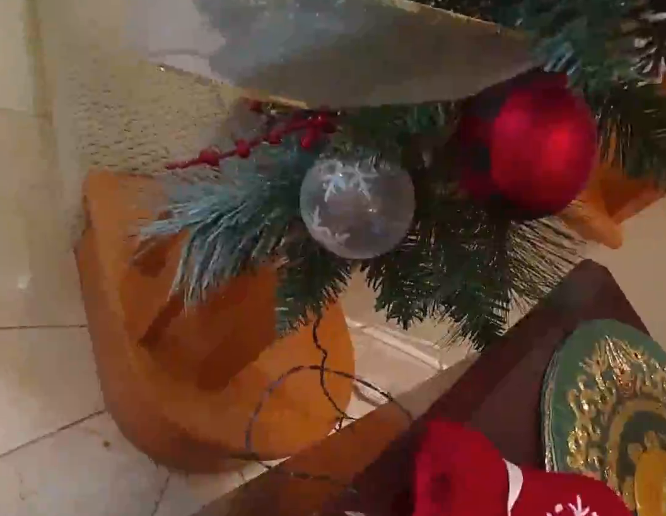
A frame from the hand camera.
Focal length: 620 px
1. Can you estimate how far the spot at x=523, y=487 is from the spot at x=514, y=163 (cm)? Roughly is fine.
Estimated: 17 cm.
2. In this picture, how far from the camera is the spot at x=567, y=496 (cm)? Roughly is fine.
It's 22 cm away.
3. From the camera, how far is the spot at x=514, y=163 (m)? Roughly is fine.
Its depth is about 0.32 m.
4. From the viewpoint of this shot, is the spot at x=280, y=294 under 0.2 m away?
no
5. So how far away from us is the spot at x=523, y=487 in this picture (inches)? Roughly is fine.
Roughly 8 in.
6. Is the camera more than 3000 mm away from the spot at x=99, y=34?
no
